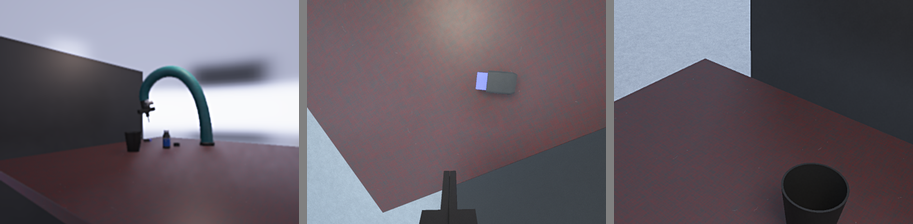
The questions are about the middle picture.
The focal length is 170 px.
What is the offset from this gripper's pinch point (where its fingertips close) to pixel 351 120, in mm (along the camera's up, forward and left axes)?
(39, 164, 190)

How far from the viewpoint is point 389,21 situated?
24.9cm

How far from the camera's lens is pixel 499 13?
8.64 inches

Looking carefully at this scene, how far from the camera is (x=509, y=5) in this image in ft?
0.706

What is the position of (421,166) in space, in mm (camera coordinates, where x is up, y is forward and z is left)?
(-99, 305, 65)

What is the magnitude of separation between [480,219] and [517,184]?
155 mm

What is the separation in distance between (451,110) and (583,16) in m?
0.209

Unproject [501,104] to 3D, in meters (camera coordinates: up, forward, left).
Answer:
(0.012, 0.249, -0.067)

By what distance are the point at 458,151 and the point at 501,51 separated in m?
0.170

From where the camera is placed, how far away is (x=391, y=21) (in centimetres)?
24.9

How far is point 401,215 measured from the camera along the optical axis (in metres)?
1.575

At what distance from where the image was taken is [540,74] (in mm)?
229

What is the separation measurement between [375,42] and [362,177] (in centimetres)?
26.4

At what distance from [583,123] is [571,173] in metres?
0.294

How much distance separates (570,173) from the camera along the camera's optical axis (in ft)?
1.484

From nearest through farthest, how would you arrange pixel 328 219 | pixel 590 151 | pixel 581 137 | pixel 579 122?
1. pixel 579 122
2. pixel 590 151
3. pixel 581 137
4. pixel 328 219

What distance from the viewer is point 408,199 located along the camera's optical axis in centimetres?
33.1

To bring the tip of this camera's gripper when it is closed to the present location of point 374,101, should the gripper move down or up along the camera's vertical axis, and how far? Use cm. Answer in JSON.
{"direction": "up", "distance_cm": 7.4}

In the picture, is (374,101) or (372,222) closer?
(374,101)

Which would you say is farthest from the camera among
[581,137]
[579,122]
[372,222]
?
[372,222]

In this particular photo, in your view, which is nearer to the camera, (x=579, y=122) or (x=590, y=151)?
(x=579, y=122)

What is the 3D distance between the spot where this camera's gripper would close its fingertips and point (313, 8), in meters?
0.337

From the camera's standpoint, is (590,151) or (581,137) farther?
(581,137)

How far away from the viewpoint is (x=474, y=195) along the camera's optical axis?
1.899ft

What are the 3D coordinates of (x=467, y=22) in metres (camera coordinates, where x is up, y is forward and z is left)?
(0.123, 0.229, -0.015)

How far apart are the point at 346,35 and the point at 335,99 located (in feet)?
0.380

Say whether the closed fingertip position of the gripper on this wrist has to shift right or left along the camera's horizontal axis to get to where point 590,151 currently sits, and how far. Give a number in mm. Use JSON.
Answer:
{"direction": "right", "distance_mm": 398}
